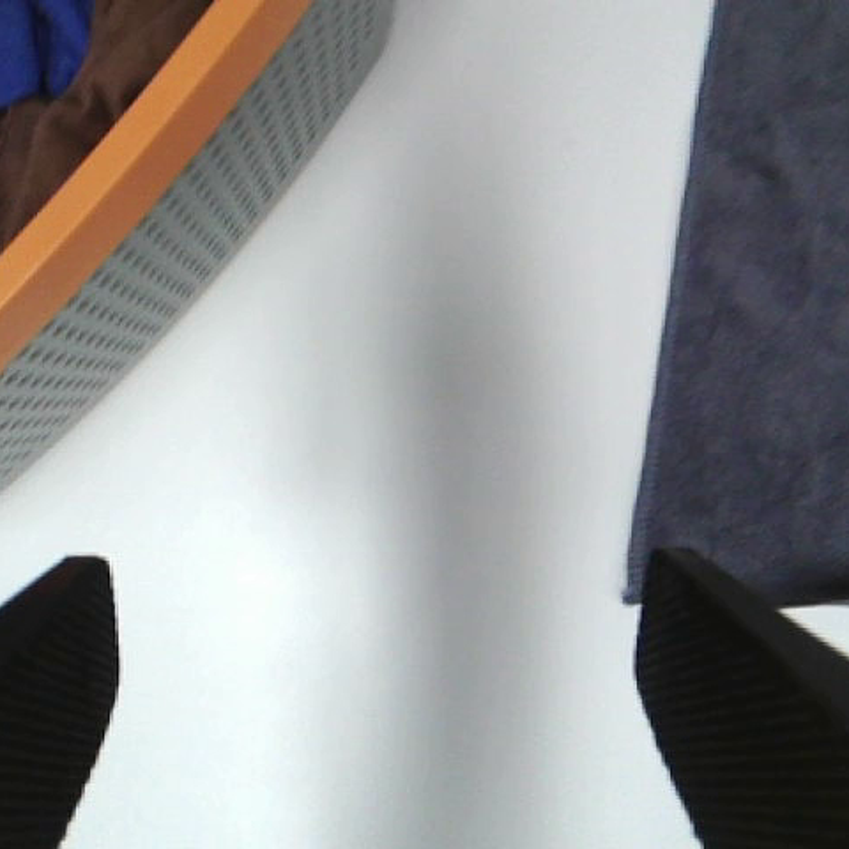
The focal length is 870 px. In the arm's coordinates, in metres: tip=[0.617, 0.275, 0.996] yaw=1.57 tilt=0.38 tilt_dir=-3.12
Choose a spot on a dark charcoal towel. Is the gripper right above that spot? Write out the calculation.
Dark charcoal towel: pixel (796, 469)
Spot straight below the gripper: (368, 463)
Gap right in the picture ≈ 0.189 m
Gap up in the picture ≈ 0.001 m
Picture right, in the arm's axes = (cos(yaw), sin(yaw)) = (cos(1.57), sin(1.57)) = (0.001, 1.000)
Picture up, in the arm's axes = (-sin(yaw), cos(yaw)) = (-1.000, 0.001)
Move = gap right * picture right + gap up * picture up = 0.189 * (0.001, 1.000) + 0.001 * (-1.000, 0.001) = (-0.001, 0.189) m
Goal = tip + move = (0.617, 0.275) + (-0.001, 0.189) = (0.616, 0.464) m
Distance to move = sqrt((-0.001)^2 + 0.189^2) = 0.189 m
Lined up (within 0.02 m)? 0.189 >= 0.02, so no
